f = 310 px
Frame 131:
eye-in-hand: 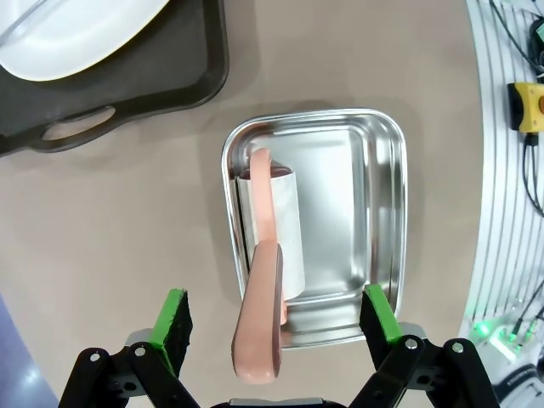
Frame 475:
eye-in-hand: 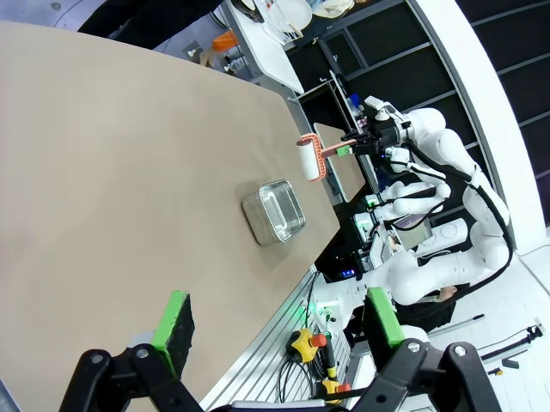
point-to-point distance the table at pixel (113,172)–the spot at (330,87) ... 396.3 centimeters
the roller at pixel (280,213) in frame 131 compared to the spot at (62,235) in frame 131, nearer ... the roller at pixel (280,213) in frame 131
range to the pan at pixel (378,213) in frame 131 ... 25.4 centimeters
